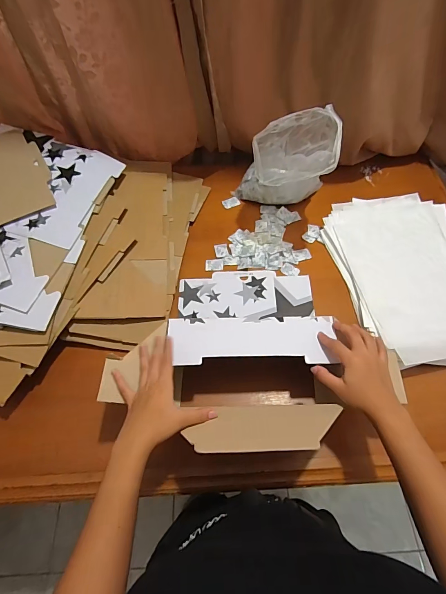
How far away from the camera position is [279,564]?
0.385 metres

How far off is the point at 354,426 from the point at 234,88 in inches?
28.58

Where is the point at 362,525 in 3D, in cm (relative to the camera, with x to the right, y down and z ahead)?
(45.9, 75.3, 107.6)

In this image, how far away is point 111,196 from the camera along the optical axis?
2.437ft

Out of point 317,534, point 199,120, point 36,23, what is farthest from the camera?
point 199,120

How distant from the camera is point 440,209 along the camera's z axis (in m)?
0.769

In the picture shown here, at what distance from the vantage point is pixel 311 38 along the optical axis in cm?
62.6

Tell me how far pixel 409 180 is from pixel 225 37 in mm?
571

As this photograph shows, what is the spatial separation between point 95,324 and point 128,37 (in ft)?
1.839

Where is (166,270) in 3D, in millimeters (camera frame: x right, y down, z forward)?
(-121, -57, 698)

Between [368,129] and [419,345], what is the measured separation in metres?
0.496

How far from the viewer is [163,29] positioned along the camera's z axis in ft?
2.020

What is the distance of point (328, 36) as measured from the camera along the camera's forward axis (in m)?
0.611

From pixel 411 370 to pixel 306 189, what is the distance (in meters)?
0.468

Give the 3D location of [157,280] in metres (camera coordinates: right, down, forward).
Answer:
(-0.137, -0.034, 0.681)

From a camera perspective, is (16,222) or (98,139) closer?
(16,222)

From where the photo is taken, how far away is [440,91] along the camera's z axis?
28.67 inches

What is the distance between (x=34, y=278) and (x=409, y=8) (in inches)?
32.36

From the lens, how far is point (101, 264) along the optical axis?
66.6 centimetres

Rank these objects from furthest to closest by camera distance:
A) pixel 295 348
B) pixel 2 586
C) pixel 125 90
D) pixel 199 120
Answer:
pixel 2 586
pixel 199 120
pixel 125 90
pixel 295 348

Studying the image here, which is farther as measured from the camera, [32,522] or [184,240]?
[32,522]

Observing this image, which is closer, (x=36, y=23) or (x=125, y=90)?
(x=36, y=23)

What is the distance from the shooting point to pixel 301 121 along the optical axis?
618 mm
